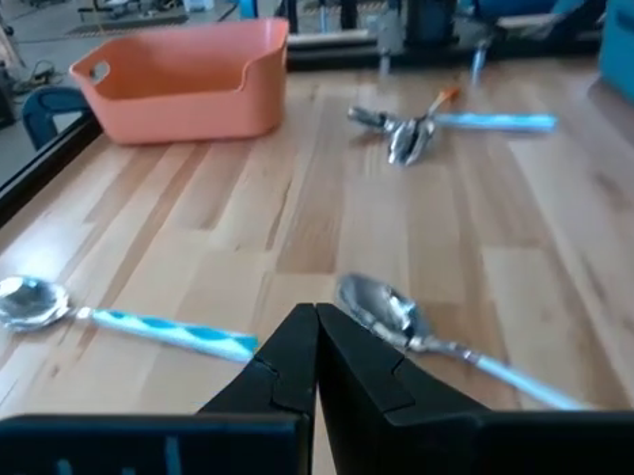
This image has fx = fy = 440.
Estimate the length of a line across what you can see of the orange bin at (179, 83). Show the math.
Physical size ≈ 18.8 cm
Edges: (83, 91), (285, 75)
Size in pixels = √((285 − 83)² + (91 − 75)²) = 203 px
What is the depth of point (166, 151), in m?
0.431
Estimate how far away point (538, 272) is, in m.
0.250
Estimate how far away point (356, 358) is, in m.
0.074
